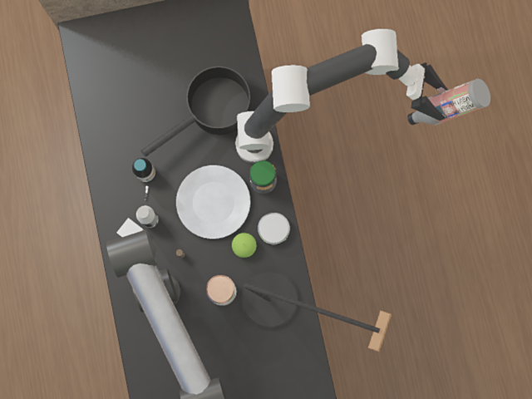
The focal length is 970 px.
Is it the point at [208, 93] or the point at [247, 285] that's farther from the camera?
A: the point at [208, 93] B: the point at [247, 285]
A
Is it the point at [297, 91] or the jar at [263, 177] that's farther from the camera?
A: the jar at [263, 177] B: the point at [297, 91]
A
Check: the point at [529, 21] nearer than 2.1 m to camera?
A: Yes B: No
B
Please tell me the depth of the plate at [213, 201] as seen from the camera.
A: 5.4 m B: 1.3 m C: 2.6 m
C
